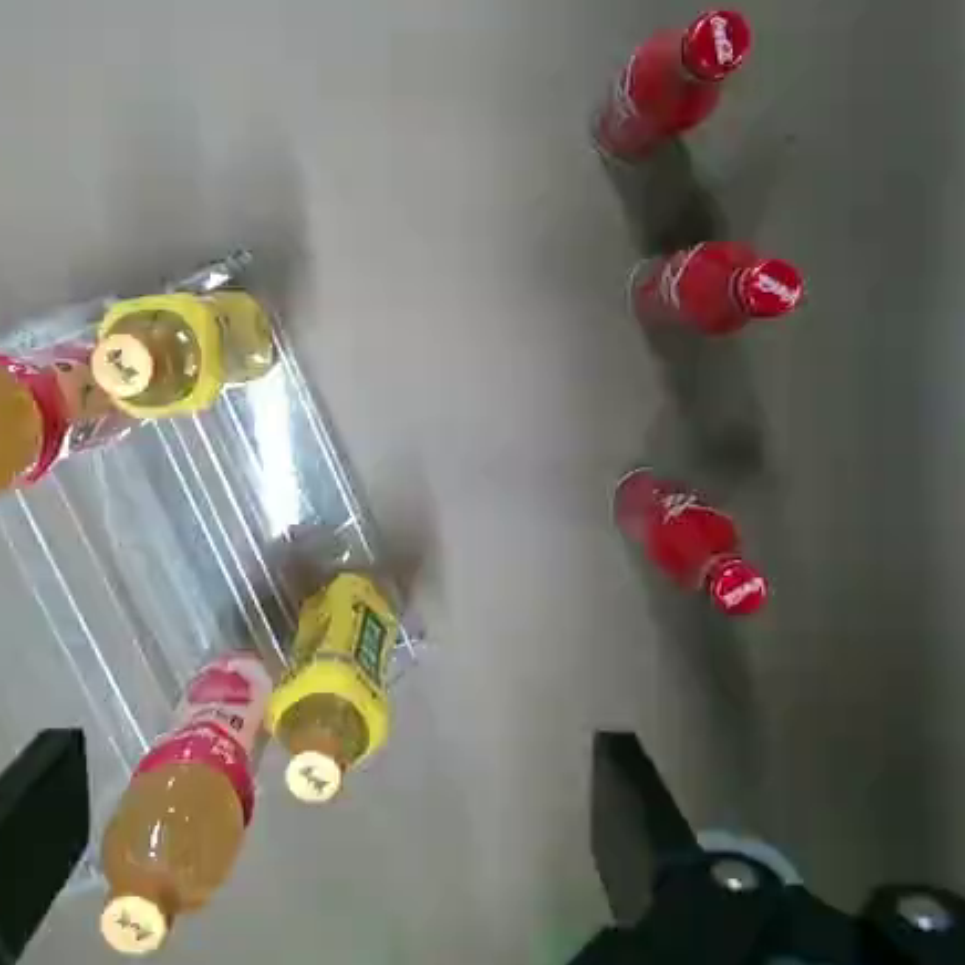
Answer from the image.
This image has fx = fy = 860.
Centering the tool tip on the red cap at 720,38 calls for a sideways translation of 6.0 inches to the right.
